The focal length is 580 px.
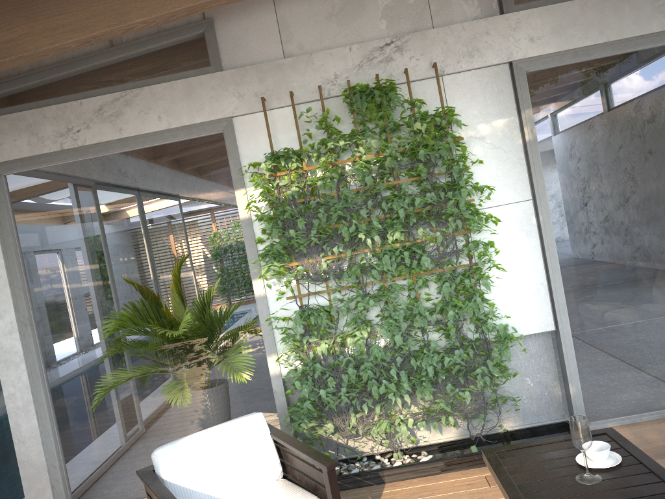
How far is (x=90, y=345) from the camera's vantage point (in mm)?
4222

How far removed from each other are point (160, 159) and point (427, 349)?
7.62ft

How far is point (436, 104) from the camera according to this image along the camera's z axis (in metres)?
4.05

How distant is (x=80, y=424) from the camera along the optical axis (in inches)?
167

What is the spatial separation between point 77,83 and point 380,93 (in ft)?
7.18

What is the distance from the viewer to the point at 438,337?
411 centimetres

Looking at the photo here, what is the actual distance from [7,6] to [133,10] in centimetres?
80

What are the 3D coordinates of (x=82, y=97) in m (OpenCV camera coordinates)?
(-1.78, -1.08, 4.11)

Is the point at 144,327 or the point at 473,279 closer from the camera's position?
the point at 473,279

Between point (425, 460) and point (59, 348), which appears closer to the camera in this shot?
point (425, 460)

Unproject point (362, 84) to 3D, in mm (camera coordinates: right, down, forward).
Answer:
(205, -1117, 3908)

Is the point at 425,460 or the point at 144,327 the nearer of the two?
the point at 425,460

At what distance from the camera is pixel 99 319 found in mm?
4212

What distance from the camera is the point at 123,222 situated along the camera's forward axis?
418 centimetres

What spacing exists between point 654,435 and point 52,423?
423cm

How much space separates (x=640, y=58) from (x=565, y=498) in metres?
3.05

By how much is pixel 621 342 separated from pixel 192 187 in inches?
128

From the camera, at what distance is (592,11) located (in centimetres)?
395

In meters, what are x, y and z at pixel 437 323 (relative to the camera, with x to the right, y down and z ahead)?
(0.75, 0.52, 4.10)

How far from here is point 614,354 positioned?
13.4ft

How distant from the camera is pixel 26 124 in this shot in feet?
13.5
